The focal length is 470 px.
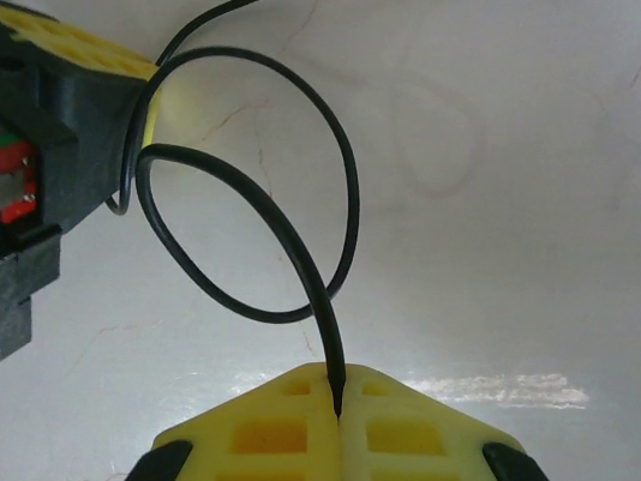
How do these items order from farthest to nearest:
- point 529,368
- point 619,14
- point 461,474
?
1. point 529,368
2. point 619,14
3. point 461,474

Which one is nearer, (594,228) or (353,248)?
(594,228)

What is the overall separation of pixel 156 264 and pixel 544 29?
166 mm

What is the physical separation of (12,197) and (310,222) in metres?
0.10

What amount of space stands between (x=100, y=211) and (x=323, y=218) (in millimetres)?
102

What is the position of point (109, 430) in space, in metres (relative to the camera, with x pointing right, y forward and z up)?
(-0.095, 0.218, -0.086)

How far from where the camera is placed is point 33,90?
11.8 centimetres

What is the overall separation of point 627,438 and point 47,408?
0.794ft

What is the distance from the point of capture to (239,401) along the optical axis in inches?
3.04

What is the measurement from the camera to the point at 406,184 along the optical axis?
0.16m

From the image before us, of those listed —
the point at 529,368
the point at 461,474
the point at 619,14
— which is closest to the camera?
the point at 461,474

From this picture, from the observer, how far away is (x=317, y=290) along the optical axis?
0.274ft

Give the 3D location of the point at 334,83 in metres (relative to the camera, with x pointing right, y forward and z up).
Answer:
(0.005, 0.163, 0.055)

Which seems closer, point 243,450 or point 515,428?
point 243,450

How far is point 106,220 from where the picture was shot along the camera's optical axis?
0.669ft

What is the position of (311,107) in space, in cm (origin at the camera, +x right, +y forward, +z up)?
(-0.3, 16.7, 4.8)

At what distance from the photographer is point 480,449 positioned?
0.06 metres

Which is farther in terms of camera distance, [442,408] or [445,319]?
[445,319]

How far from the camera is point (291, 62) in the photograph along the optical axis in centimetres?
16.7

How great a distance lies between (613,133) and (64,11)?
21.6 centimetres

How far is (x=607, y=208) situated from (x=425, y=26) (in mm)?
81

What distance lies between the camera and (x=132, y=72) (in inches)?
6.15

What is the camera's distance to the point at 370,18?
0.16 m
